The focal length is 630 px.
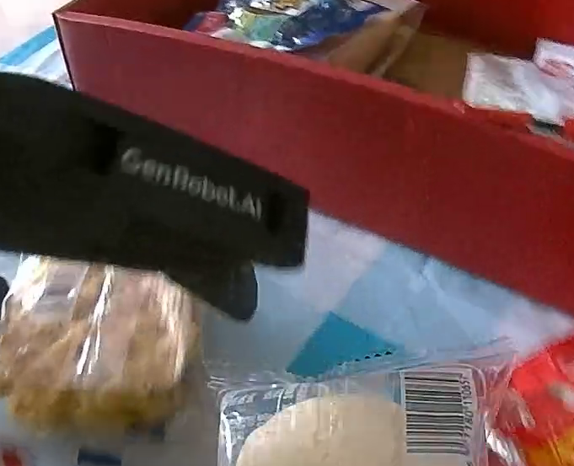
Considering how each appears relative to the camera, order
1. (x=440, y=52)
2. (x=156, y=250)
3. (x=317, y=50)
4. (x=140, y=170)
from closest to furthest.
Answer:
1. (x=140, y=170)
2. (x=156, y=250)
3. (x=317, y=50)
4. (x=440, y=52)

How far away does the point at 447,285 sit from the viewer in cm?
22.8

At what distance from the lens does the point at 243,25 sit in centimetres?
25.9

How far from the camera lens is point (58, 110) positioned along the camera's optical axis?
0.348 feet

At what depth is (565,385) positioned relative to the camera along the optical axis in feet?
0.58

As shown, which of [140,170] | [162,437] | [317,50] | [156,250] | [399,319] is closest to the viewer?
[140,170]

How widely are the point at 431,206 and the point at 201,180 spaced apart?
0.12 m

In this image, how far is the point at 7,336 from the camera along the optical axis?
0.20 metres

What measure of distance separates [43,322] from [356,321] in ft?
0.35

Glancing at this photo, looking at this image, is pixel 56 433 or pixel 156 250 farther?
pixel 56 433

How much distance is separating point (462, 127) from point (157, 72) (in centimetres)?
12.5

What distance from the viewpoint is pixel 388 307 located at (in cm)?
22.4

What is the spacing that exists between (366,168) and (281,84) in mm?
42

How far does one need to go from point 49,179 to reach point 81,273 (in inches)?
4.18

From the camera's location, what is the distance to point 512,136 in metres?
0.18

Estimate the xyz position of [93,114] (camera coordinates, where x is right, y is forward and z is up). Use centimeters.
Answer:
(-3.5, 11.0, 2.3)

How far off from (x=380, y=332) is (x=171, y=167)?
12.2 centimetres

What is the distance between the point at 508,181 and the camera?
19.1 cm

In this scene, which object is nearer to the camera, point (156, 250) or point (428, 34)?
point (156, 250)

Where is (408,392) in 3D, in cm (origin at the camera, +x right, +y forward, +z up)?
(2.4, 12.0, -3.1)

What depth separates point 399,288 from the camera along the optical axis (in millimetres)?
229

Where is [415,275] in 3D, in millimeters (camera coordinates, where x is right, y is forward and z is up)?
(48, 232, -16)

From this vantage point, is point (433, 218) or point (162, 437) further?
point (433, 218)
